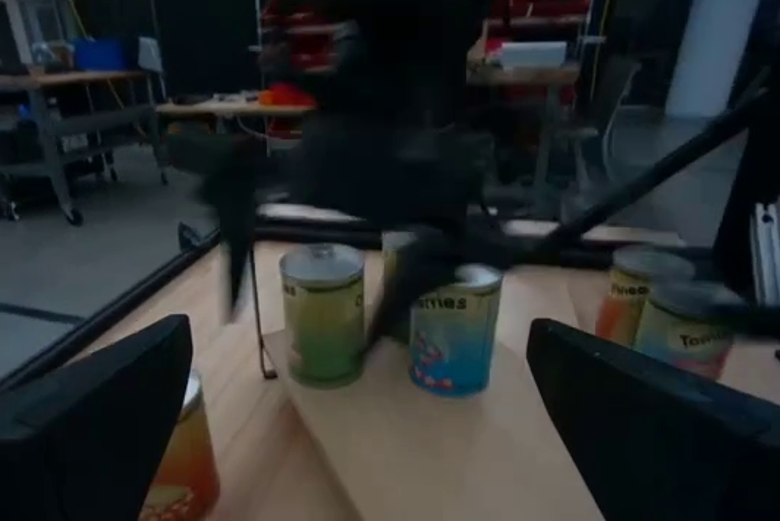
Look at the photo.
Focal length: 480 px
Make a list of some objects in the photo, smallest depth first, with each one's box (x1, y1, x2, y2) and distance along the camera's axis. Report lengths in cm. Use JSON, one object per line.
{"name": "orange tin can", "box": [139, 371, 220, 521], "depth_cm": 31.3}
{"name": "wooden board", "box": [282, 343, 601, 521], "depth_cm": 32.7}
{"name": "green tin can", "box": [280, 244, 365, 387], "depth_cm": 34.7}
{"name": "orange tin can", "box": [595, 245, 695, 346], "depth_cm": 44.6}
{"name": "wooden workbench", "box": [155, 63, 581, 117], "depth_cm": 237.6}
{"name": "blue bin", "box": [73, 38, 126, 70], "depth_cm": 374.2}

